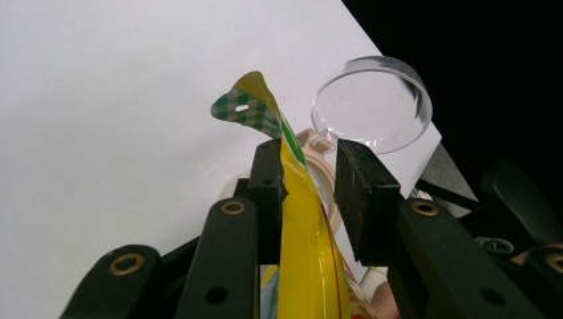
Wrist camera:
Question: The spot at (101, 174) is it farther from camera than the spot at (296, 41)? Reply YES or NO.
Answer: NO.

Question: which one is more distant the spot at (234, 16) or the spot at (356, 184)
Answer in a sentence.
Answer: Comparing the spot at (356, 184) and the spot at (234, 16), the more distant object is the spot at (234, 16).

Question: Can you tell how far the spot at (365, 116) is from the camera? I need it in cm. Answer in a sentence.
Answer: The camera sees the spot at (365, 116) at a depth of 21.4 centimeters.

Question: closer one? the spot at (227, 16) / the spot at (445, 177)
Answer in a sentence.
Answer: In the depth comparison of the spot at (227, 16) and the spot at (445, 177), the closer one is the spot at (227, 16).

